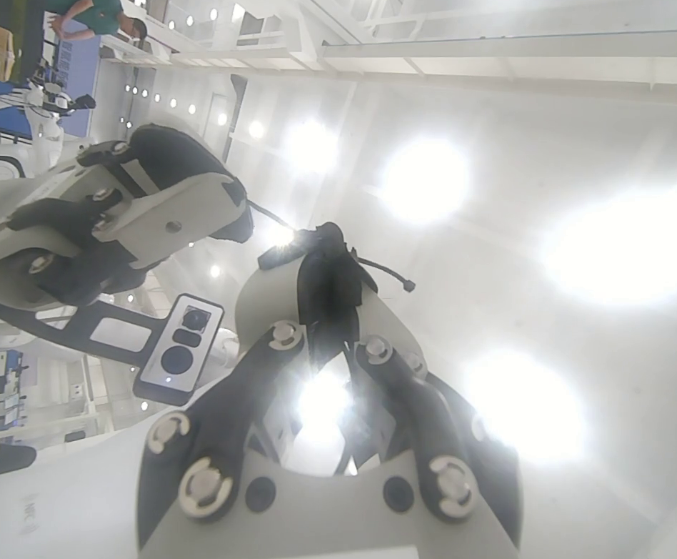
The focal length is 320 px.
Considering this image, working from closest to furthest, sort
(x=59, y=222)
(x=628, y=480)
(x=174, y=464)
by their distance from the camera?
(x=174, y=464)
(x=59, y=222)
(x=628, y=480)

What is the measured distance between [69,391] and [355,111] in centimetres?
569.4

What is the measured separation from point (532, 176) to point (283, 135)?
338.5cm

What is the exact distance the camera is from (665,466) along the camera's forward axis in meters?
1.819

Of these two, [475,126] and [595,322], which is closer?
[595,322]

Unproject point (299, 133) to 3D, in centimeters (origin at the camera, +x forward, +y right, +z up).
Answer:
(420.1, -52.5, 197.5)

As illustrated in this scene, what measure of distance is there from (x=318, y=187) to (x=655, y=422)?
3457 mm

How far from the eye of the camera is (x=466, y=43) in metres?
2.030

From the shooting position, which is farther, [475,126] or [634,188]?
[475,126]

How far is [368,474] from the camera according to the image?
0.070 metres

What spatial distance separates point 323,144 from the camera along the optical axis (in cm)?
378.5

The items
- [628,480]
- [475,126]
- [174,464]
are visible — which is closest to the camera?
[174,464]

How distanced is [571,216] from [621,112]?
712mm

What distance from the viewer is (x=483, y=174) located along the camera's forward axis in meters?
2.601

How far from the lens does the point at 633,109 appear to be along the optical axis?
1.961 meters

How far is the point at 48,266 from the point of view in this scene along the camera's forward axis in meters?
0.135

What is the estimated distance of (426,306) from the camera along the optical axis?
2.985 m

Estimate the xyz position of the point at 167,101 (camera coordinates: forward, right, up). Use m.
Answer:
(6.427, -3.536, 3.682)

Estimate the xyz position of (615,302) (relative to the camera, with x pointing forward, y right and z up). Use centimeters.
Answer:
(200.4, 173.1, -13.8)

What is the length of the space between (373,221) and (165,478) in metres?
3.410

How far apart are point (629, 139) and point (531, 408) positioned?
70.96 inches

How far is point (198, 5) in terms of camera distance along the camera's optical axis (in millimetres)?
5463

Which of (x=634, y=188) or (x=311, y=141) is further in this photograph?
(x=311, y=141)
